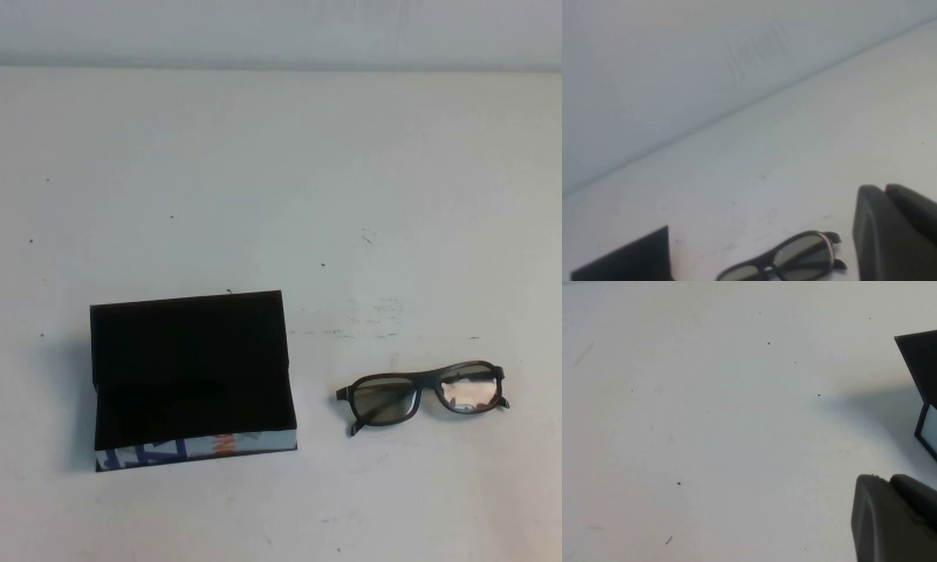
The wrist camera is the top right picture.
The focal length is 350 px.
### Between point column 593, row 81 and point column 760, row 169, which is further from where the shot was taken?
point column 593, row 81

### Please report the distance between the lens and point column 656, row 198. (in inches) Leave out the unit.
30.5

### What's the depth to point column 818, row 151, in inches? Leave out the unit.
22.9

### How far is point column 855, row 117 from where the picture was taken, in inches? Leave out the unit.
23.9

